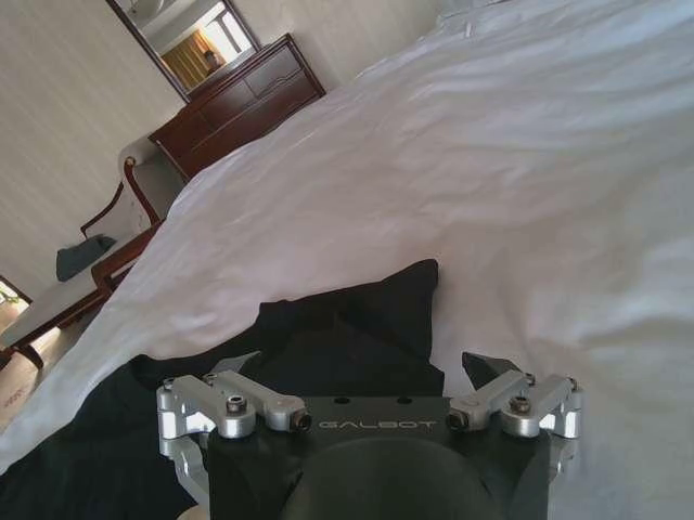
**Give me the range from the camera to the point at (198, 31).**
Roughly 294.2 centimetres.

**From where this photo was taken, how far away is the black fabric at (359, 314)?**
Roughly 34.7 centimetres.

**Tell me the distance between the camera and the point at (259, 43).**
Roughly 301.4 centimetres.

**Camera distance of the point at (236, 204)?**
Roughly 83.1 centimetres.

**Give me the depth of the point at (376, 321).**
Roughly 32.7 centimetres.

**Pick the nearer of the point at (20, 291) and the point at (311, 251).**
The point at (311, 251).

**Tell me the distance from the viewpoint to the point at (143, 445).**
Roughly 35.1 centimetres.

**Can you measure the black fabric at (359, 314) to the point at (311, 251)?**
Roughly 14.2 centimetres.

